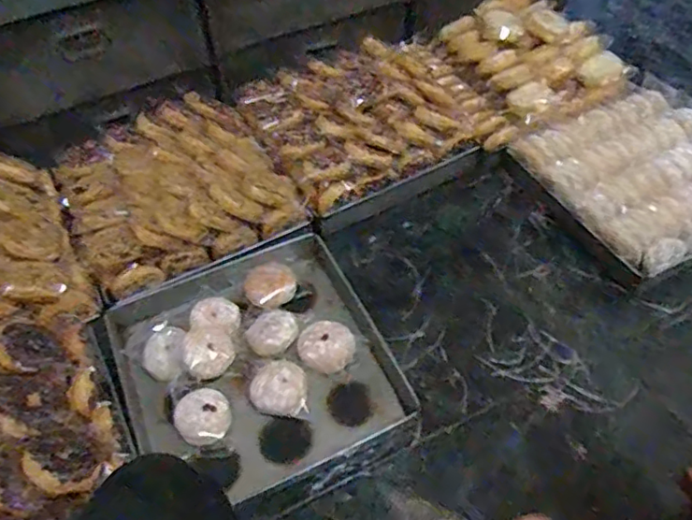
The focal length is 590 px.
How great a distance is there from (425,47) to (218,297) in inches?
33.71

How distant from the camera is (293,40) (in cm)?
140.4

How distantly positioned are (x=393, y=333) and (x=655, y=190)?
587 mm

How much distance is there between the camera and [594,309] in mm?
1084

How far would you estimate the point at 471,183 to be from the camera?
4.209ft

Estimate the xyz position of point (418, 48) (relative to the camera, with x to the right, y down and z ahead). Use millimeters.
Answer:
(183, -534, 1492)

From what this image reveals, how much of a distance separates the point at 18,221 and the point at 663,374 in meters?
1.16

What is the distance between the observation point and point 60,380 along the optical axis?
2.907 ft

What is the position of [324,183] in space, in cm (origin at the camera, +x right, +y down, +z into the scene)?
(-4.3, -14.8, 115.0)

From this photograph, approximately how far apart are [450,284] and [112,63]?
84.6cm

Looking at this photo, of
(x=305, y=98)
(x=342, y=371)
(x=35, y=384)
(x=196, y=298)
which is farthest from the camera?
(x=305, y=98)

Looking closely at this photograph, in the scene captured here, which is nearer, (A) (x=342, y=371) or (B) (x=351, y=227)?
(A) (x=342, y=371)

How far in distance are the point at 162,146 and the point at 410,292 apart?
0.56 meters

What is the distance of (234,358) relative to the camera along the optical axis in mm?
1006

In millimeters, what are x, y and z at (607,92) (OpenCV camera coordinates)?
(579, -372, 1313)

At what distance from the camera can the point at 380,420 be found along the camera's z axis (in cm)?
94.1

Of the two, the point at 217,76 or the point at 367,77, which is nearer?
the point at 367,77

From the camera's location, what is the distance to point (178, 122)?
48.41 inches

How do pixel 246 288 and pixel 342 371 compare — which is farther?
pixel 246 288

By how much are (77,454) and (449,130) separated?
2.924 ft

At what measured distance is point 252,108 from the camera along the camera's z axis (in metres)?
1.28

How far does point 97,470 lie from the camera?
2.638 feet

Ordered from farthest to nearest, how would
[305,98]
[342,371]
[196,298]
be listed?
[305,98], [196,298], [342,371]
